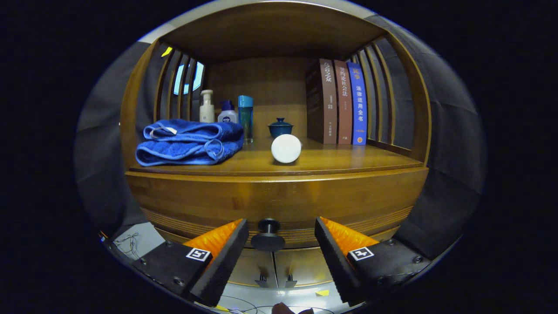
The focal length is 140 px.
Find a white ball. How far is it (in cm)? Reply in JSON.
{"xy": [285, 145], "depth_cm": 17.0}
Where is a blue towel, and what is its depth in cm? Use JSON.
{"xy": [186, 142], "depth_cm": 17.1}
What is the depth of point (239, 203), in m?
0.141
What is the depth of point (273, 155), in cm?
17.3
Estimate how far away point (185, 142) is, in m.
0.170
